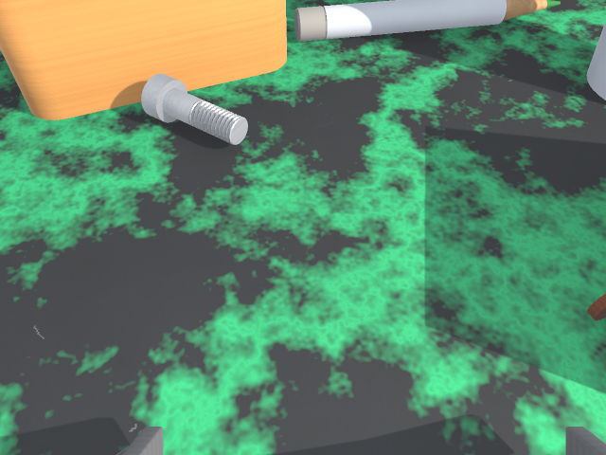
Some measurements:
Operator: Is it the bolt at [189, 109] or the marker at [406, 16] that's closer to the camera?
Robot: the bolt
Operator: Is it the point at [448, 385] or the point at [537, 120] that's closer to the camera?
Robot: the point at [448, 385]
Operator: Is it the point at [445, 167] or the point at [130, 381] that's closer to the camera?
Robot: the point at [130, 381]
